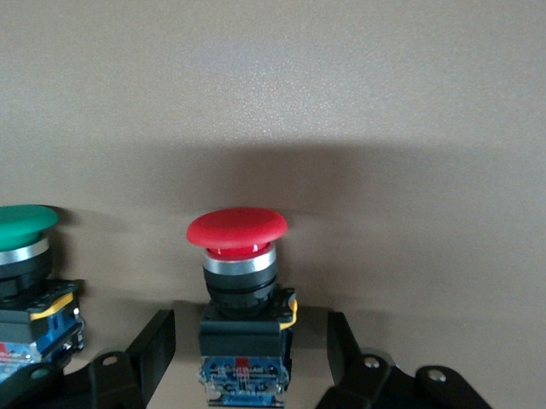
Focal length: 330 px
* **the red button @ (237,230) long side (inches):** 1.5
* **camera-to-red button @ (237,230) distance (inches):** 4.9
